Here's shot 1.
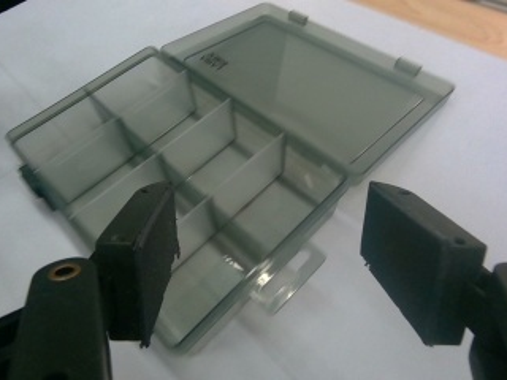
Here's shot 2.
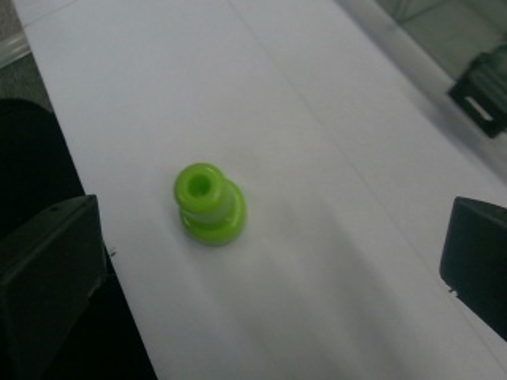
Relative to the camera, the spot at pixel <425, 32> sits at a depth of 15.5 cm.
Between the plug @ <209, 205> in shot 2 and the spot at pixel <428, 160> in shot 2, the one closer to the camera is the plug @ <209, 205> in shot 2.
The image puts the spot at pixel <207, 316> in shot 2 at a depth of 13.4 cm.
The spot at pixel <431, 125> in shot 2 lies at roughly 15.4 cm from the camera.
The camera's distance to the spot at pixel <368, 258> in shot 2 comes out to 13.7 cm.
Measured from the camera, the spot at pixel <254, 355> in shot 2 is 12.8 cm away.
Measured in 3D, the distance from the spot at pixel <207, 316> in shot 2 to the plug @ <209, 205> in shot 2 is 5.1 cm.
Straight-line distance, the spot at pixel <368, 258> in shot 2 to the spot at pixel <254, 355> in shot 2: 5.7 cm.
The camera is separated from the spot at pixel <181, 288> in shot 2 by 13.8 cm.
